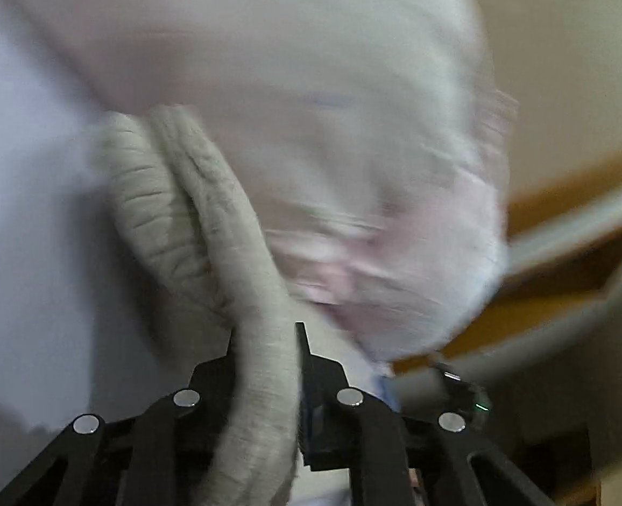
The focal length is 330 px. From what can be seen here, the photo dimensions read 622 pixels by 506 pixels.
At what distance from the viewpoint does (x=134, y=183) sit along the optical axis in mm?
107

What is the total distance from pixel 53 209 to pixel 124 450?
4.92 inches

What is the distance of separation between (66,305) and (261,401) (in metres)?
0.104

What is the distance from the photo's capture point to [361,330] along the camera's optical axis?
56.4 cm

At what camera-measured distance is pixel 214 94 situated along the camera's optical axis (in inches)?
8.08

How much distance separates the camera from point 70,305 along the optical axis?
0.119 m

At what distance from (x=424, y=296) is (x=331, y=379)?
1.512ft

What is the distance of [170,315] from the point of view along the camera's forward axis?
18.3 cm

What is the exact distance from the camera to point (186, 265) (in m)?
0.111

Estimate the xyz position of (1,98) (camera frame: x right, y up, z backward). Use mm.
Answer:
(-156, 82, -99)

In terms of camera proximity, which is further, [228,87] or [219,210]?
[228,87]

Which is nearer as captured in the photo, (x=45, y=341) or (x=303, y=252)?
(x=45, y=341)

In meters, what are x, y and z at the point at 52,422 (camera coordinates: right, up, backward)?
(-0.099, -0.069, -0.088)

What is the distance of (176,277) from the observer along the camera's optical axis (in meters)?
0.113

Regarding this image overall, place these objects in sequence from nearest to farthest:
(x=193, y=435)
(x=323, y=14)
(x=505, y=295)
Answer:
(x=193, y=435) → (x=323, y=14) → (x=505, y=295)

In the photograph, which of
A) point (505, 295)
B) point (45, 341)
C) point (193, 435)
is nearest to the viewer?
point (193, 435)

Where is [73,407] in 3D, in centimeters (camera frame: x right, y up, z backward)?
(-9.7, -6.6, -10.1)

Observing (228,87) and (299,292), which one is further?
(299,292)

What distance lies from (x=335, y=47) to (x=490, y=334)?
213.2cm

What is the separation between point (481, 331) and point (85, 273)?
7.200ft

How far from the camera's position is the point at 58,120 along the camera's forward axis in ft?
0.449

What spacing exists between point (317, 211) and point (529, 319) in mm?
2103

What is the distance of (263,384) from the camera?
8.2 centimetres
